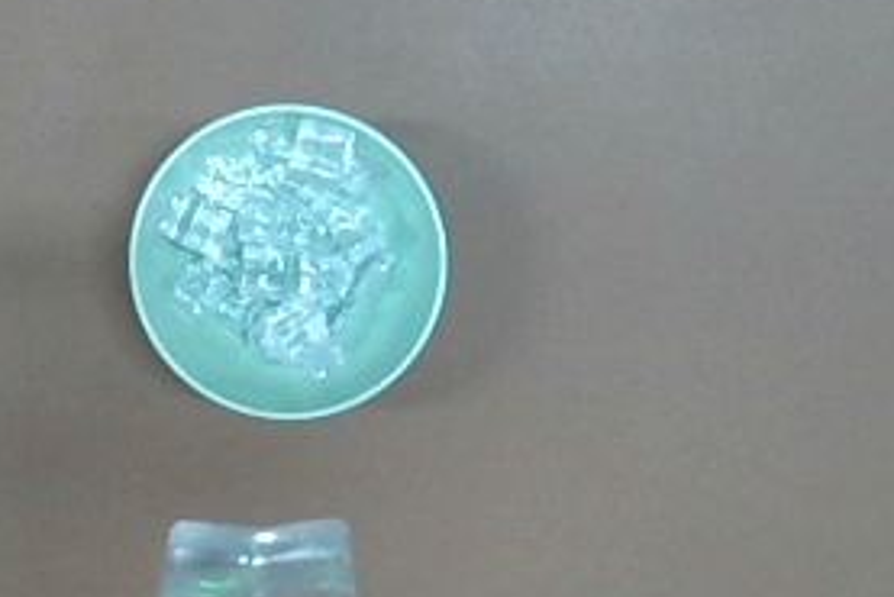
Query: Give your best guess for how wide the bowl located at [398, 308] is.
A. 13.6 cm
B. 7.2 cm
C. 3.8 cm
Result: A.
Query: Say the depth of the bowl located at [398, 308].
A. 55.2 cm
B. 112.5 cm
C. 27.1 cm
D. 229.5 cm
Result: A.
